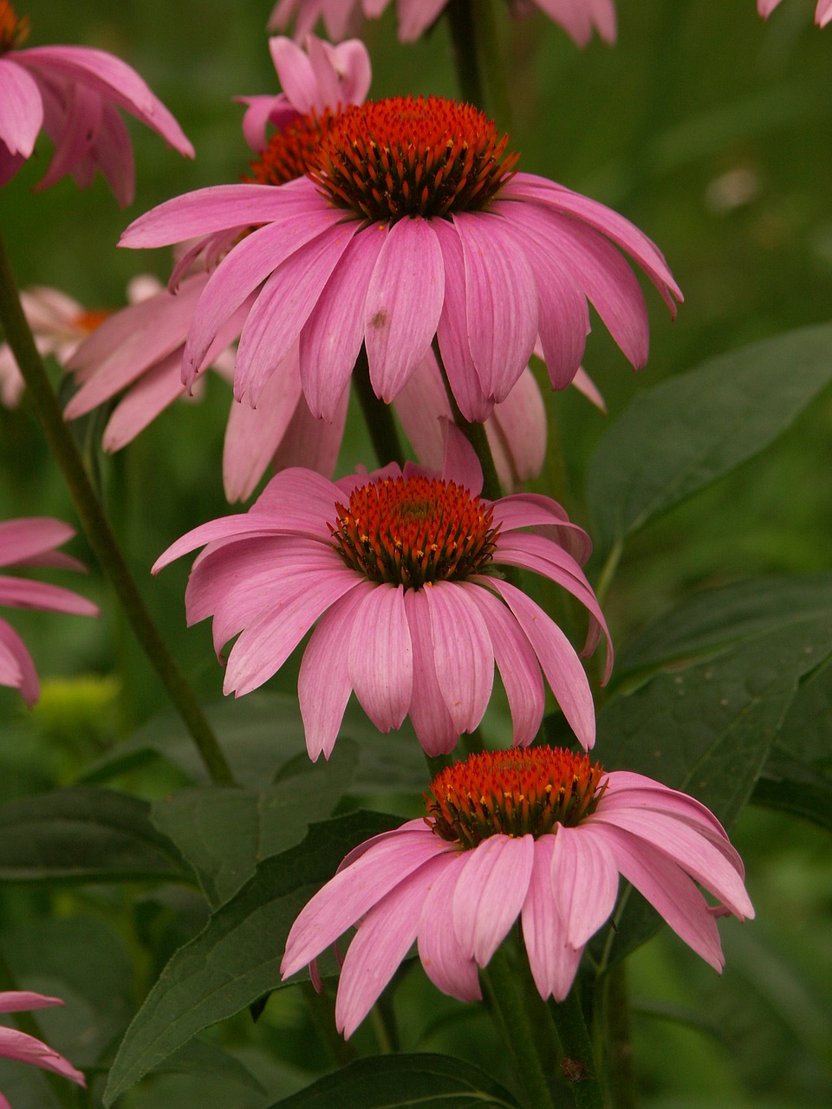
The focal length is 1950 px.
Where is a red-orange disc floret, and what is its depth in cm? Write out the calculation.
Position in the image: (412, 158)
Endpoints: (308, 172), (517, 157)
Apparent span = √((517 - 308)² + (172 - 157)²) = 210 px
True span ≈ 3.6 cm
Distance from the camera = focal length · true span / apparent span = 1950 · 3.6 / 210 = 33.4 cm
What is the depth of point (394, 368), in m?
0.307
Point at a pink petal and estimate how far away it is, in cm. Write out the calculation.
Position in the image: (402, 303)
Endpoints: (386, 400), (417, 217)
Apparent span = √((417 - 386)² + (400 - 217)²) = 186 px
True span ≈ 3.0 cm
Distance from the camera = focal length · true span / apparent span = 1950 · 3.0 / 186 = 31.5 cm
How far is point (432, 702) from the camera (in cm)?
30.4
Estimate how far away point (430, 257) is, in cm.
31.9
